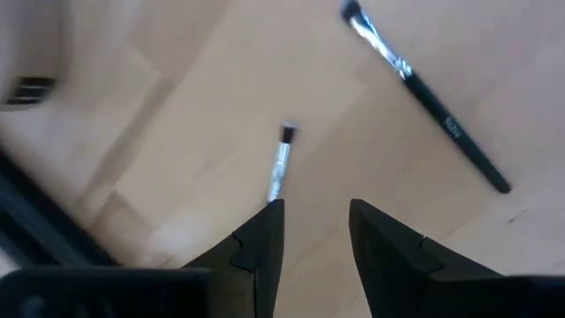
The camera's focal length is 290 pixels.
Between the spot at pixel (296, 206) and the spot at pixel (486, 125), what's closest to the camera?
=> spot at pixel (486, 125)
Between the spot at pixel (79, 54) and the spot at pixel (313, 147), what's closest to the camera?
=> spot at pixel (313, 147)
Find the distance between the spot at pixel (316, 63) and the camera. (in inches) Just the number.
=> 6.2
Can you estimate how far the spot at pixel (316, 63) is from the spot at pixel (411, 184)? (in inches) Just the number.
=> 3.4
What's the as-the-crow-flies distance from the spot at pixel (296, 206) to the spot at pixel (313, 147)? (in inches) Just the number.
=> 1.6
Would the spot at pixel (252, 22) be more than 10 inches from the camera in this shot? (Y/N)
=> N
